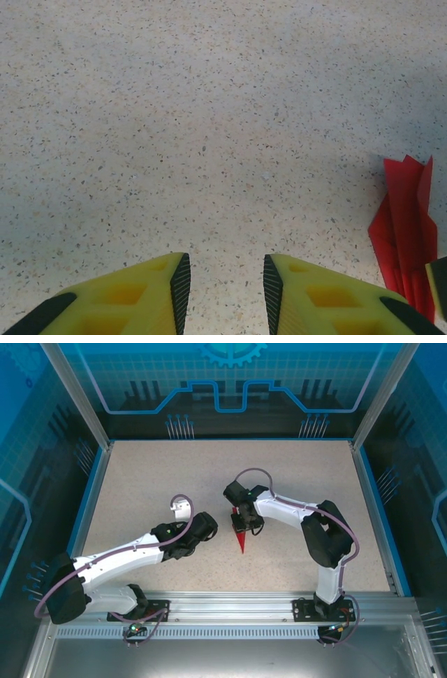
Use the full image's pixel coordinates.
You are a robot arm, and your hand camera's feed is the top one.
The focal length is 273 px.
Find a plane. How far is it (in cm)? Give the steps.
Pixel: (408, 234)
Edge pixels: (370, 239), (436, 239)
Apparent span = 436 - 370 = 66 px
True span ≈ 5.7 cm
Depth = focal length * true span / apparent span = 273 * 5.7 / 66 = 23.6 cm
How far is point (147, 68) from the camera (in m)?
0.287
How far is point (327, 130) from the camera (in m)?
0.282
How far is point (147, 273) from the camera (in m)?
0.073
